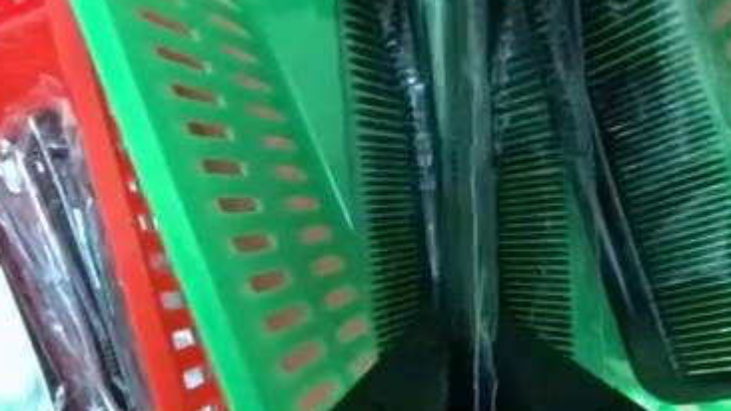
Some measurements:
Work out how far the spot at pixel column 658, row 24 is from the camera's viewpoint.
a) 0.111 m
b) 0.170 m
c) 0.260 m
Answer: a
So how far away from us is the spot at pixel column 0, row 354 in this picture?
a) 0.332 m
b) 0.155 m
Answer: b
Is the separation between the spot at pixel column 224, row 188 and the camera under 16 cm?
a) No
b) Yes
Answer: b
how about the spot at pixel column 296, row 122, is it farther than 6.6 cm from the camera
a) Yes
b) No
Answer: a
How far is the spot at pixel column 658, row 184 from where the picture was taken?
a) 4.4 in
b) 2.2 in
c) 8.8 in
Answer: a
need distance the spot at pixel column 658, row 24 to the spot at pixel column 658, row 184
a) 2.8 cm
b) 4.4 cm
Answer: a
